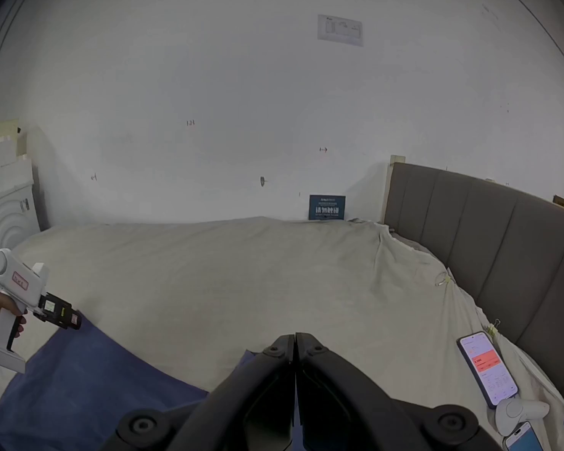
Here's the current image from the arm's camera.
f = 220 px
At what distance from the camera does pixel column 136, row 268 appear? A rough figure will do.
The camera sees pixel column 136, row 268 at a depth of 21 inches.

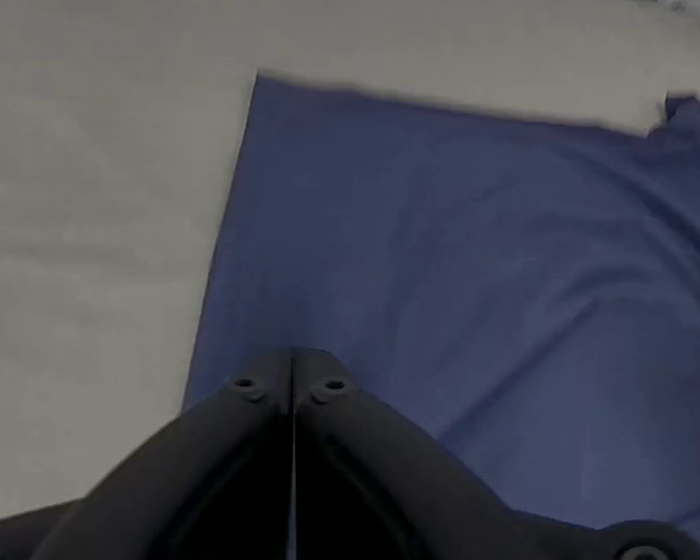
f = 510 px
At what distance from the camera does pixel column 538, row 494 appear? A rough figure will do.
The camera sees pixel column 538, row 494 at a depth of 11 inches.

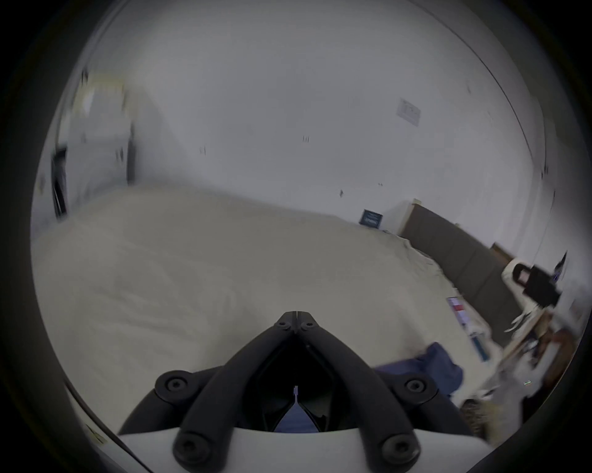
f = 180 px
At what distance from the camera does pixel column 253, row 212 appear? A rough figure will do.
The camera sees pixel column 253, row 212 at a depth of 33 inches.

